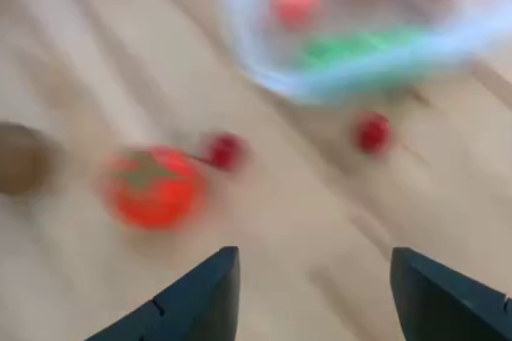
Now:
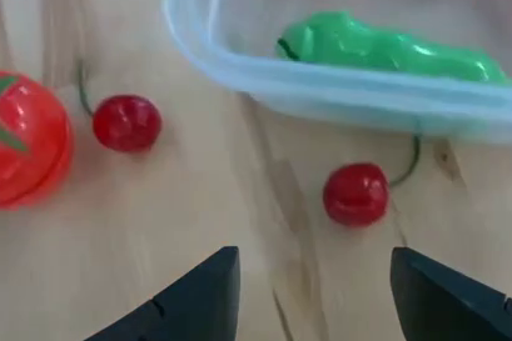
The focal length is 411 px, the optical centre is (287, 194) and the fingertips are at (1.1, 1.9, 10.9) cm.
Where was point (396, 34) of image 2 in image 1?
[359, 33]
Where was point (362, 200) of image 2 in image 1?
[382, 136]
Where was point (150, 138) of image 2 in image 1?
[243, 154]
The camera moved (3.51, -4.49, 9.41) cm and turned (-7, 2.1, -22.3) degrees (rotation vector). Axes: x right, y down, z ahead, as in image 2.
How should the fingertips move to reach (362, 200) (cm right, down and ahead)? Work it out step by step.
In image 1: (382, 136)
Lens distortion: small
Corrected for the turn = (382, 136) rotated by (7, -2.1, 22.3) degrees = (393, 124)
Shift in y = 124 - 200 = -76 px
Pixels from centre = 124 - 194 = -70 px
Depth = (focal length * move down - pixels from centre * move ahead) / shift = (411 * (-4.49) - (-70) * 9.41) / (-76) = (-1845.39 - (-658.7)) / (-76) = -1186.69 / (-76) = 15.6 cm
Right of the camera = (x - centre x) * depth / focal length = (362 - 287) * 15.6 / 411 = 2.8 cm
Down from the camera = (y - centre y) * depth / focal length = (200 - 194) * 15.6 / 411 = 0.2 cm
Offset = (right, down, depth) - fingertips = (2.8, 0.2, 15.6) - (1.1, 1.9, 10.9) = (1.7, -1.7, 4.7) cm
Between the fingers? no
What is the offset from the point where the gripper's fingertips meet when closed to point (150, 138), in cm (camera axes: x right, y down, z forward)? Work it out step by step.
In image 1: (243, 154)
Lens distortion: small
Corrected for the turn = (243, 154) rotated by (7, -2.1, 22.3) degrees = (256, 86)
Shift in x = 256 - 150 = 106 px
Pixels from centre = 256 - 287 = -31 px
Depth = (focal length * move right - pixels from centre * move ahead) / shift = (411 * 3.51 - (-31) * 9.41) / 106 = (1442.61 - (-291.71)) / 106 = 1734.32 / 106 = 16.4 cm
Right of the camera = (x - centre x) * depth / focal length = (150 - 287) * 16.4 / 411 = -5.5 cm
Down from the camera = (y - centre y) * depth / focal length = (138 - 194) * 16.4 / 411 = -2.2 cm
Offset = (right, down, depth) - fingertips = (-5.5, -2.2, 16.4) - (1.1, 1.9, 10.9) = (-6.6, -4.1, 5.5) cm
Between the fingers? no
